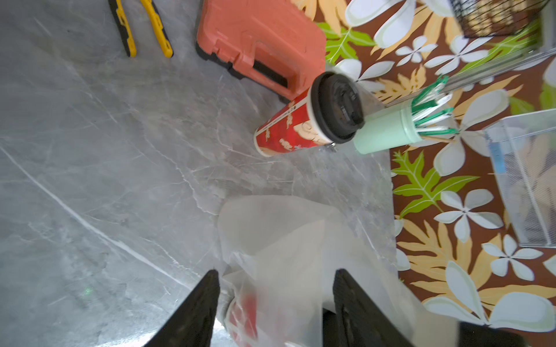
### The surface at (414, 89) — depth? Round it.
Roughly 70 centimeters

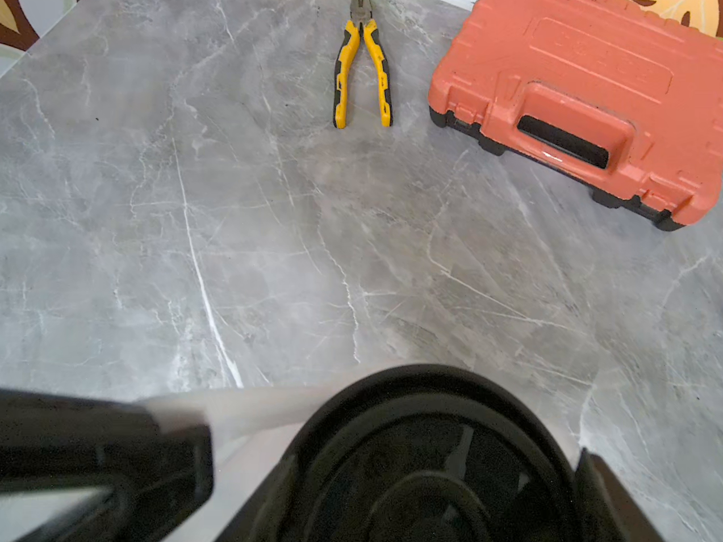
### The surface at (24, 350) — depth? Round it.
Roughly 35 centimeters

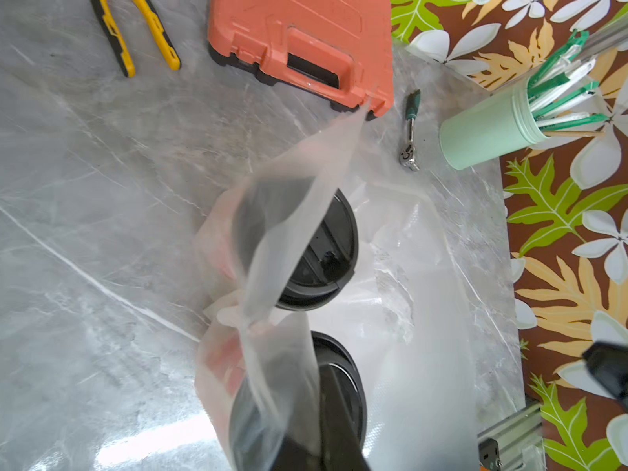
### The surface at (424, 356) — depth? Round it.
Roughly 46 centimeters

